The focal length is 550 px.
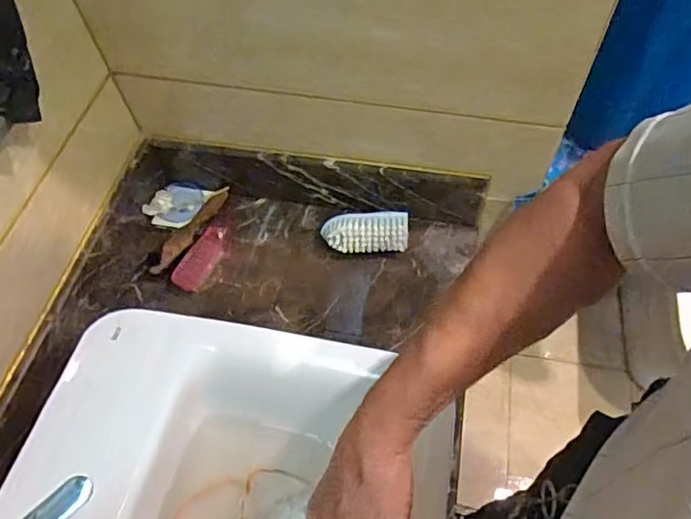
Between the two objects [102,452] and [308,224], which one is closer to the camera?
[102,452]

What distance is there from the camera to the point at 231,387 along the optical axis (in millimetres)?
680

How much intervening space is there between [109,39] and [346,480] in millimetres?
613

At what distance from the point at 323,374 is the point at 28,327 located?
1.179ft

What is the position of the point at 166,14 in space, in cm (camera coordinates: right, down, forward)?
(-21.3, -29.2, 65.3)

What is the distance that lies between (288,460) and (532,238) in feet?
1.384

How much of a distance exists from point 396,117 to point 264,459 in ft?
1.525

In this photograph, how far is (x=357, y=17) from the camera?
630 mm

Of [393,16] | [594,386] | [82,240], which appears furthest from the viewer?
[594,386]

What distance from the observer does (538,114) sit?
68.6cm

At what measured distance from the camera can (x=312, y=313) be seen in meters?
0.814

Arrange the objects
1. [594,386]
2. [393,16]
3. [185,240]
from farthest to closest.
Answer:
[594,386]
[185,240]
[393,16]

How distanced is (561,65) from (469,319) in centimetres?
39.6

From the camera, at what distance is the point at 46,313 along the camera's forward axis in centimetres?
70.5

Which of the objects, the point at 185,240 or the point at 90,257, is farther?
the point at 185,240

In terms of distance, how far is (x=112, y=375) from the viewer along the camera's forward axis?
670mm

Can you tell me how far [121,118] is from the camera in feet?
2.699

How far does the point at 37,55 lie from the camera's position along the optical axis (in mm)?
724

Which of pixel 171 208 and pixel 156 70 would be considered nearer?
pixel 156 70

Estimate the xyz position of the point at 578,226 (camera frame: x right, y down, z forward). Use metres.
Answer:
(0.165, -0.024, 0.383)

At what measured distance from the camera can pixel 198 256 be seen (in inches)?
32.55

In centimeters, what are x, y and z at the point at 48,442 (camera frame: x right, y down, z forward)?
(-33.8, 20.7, 65.6)

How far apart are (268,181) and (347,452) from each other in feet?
1.789
